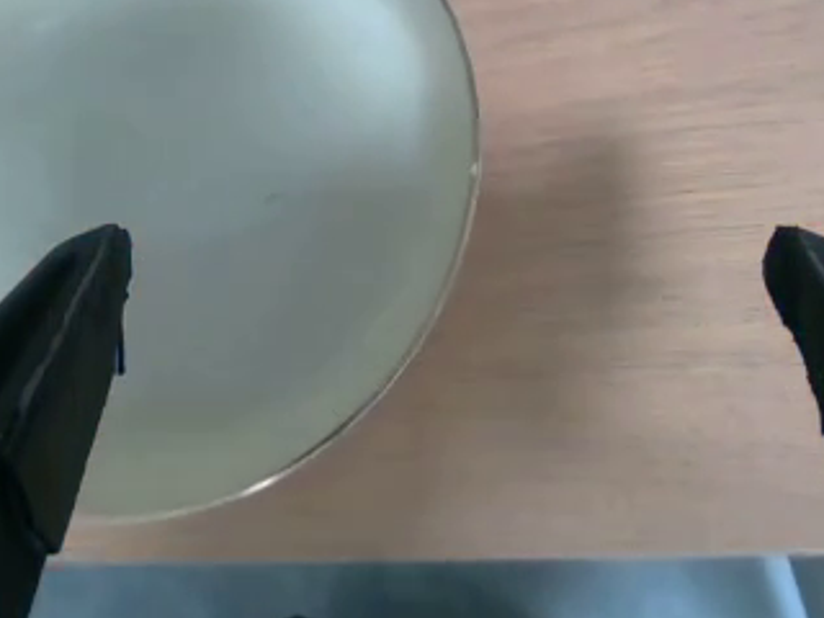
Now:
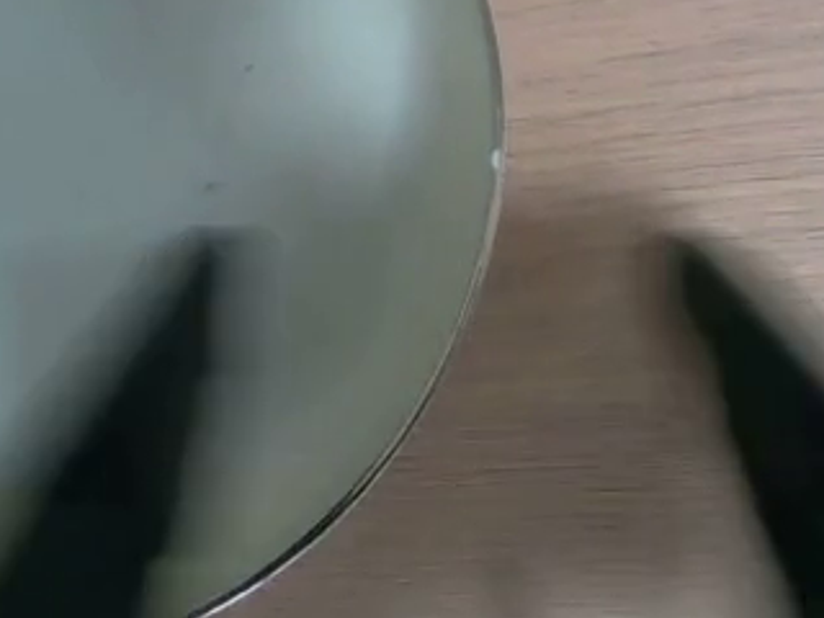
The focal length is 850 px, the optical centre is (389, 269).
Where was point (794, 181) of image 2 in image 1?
[703, 192]
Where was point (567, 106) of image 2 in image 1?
[537, 139]
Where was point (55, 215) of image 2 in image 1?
[158, 216]
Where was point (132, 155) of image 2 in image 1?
[217, 173]
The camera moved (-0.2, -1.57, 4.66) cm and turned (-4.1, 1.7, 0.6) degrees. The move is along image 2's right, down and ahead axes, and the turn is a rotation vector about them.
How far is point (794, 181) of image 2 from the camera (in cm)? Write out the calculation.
Match in image 1: (703, 192)
Lens distortion: small
Without the rotation = (703, 192) rotated by (4.1, -1.7, -0.6) degrees = (676, 128)
Shift in x = 676 - 794 = -118 px
Pixels from centre = 676 - 389 = 287 px
Depth = (focal length × move right - pixels from centre × move ahead) / shift = (850 × (-0.2) - 287 × 4.66) / (-118) = (-170 - 1337.42) / (-118) = -1507.42 / (-118) = 12.8 cm
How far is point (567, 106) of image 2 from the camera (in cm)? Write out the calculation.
Match in image 1: (537, 139)
Lens distortion: small
Without the rotation = (537, 139) rotated by (4.1, -1.7, -0.6) degrees = (511, 75)
Shift in x = 511 - 567 = -56 px
Pixels from centre = 511 - 389 = 122 px
Depth = (focal length × move right - pixels from centre × move ahead) / shift = (850 × (-0.2) - 122 × 4.66) / (-56) = (-170 - 568.52) / (-56) = -738.52 / (-56) = 13.2 cm
